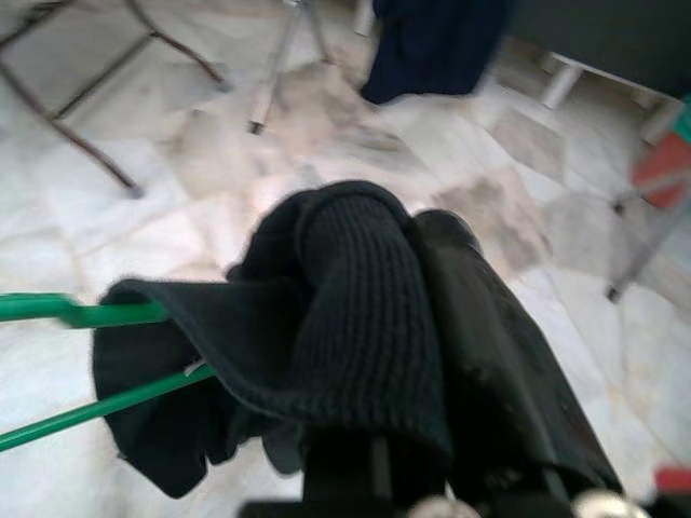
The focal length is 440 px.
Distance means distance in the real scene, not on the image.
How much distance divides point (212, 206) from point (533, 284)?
2.732 feet

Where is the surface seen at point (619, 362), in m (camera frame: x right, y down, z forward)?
(0.659, 0.263, 1.041)

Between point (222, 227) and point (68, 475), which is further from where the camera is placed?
point (222, 227)

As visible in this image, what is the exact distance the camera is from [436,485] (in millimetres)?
77

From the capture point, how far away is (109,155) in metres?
1.059

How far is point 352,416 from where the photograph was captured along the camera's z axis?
75 mm

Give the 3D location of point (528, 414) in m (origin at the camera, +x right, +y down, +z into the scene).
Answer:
(0.034, 0.030, 0.081)

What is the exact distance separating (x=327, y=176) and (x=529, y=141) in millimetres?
723

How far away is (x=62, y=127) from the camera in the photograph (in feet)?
3.046

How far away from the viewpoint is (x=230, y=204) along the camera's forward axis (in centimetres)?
106.0

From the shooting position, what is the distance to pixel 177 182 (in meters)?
1.060

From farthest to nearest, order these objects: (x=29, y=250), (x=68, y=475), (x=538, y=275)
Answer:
1. (x=538, y=275)
2. (x=29, y=250)
3. (x=68, y=475)

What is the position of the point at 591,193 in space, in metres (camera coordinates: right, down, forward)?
(0.764, -0.186, 1.348)

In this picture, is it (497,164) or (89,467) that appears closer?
(89,467)

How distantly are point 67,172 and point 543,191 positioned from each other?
129.2 centimetres

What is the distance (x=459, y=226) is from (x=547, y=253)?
3.894 ft

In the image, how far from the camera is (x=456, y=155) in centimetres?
132.3

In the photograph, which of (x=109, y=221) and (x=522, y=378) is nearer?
(x=522, y=378)

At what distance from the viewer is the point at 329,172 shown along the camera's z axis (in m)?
1.186

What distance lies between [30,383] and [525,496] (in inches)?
38.29

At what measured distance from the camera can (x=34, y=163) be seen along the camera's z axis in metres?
1.015

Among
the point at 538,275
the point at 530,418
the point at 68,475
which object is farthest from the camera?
the point at 538,275

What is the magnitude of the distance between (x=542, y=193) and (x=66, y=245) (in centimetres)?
126.4
